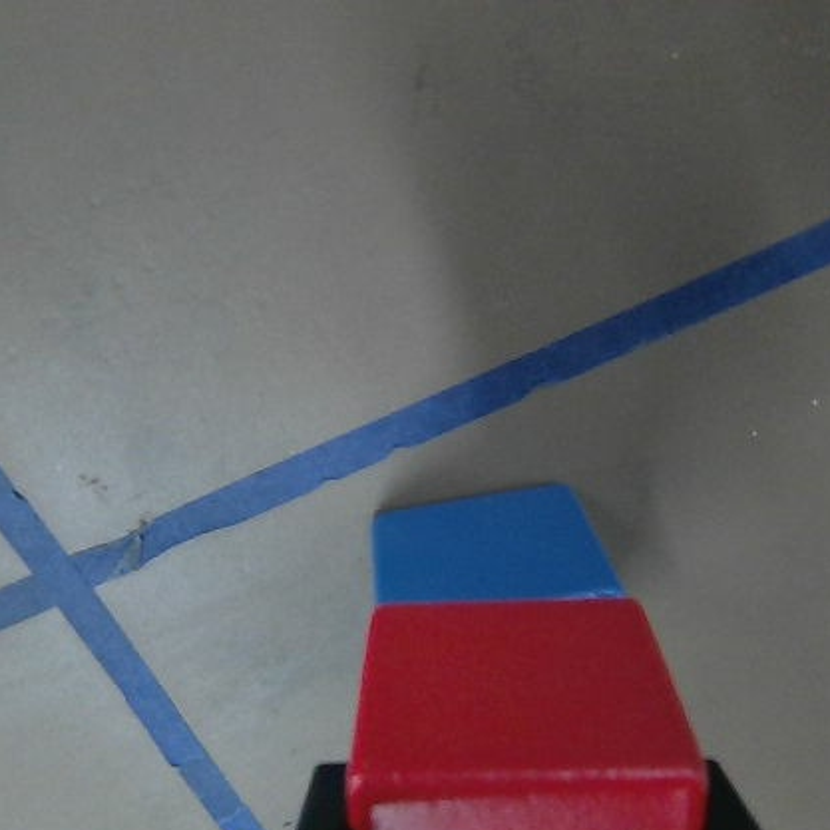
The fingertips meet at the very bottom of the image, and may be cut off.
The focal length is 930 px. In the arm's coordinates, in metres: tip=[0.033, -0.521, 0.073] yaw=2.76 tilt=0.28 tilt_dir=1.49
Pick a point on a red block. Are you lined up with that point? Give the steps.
Red block: at (528, 785)
Where the gripper would land: (514, 810)
Gap right in the image ~ -0.001 m
Gap up in the image ~ 0.024 m
Image right, in the arm's axes = (cos(yaw), sin(yaw)) = (cos(2.76), sin(2.76)) = (-0.928, 0.372)
Image up, in the arm's axes = (-sin(yaw), cos(yaw)) = (-0.372, -0.928)
Move = gap right * image right + gap up * image up = -0.001 * (-0.928, 0.372) + 0.024 * (-0.372, -0.928) = (-0.008, -0.023) m
New position = tip + move = (0.033, -0.521) + (-0.008, -0.023) = (0.025, -0.544) m
Distance to move = sqrt((-0.008)**2 + (-0.023)**2) = 0.024 m
Lined up (within 0.02 m)? 0.024 >= 0.02, so no
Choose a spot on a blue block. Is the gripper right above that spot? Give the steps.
Blue block: at (514, 546)
Where the gripper would land: (514, 810)
Gap right in the image ~ 0.008 m
Gap up in the image ~ 0.025 m
Image right, in the arm's axes = (cos(yaw), sin(yaw)) = (cos(2.76), sin(2.76)) = (-0.928, 0.372)
Image up, in the arm's axes = (-sin(yaw), cos(yaw)) = (-0.372, -0.928)
Move = gap right * image right + gap up * image up = 0.008 * (-0.928, 0.372) + 0.025 * (-0.372, -0.928) = (-0.017, -0.020) m
New position = tip + move = (0.033, -0.521) + (-0.017, -0.020) = (0.016, -0.541) m
Distance to move = sqrt((-0.017)**2 + (-0.020)**2) = 0.026 m
Lined up (within 0.02 m)? 0.026 >= 0.02, so no
